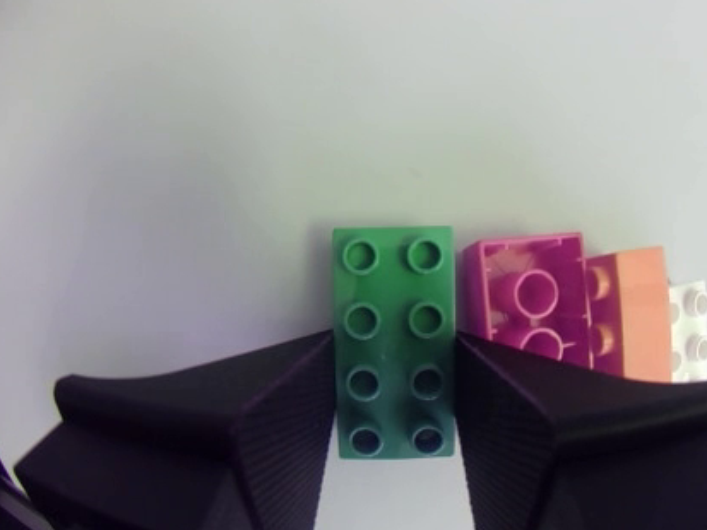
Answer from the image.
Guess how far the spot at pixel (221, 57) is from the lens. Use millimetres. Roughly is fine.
129

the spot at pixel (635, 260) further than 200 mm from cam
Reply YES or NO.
NO.

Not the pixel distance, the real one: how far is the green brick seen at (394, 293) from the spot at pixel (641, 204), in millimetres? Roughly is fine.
101

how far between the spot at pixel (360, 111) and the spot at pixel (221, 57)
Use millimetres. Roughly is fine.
61

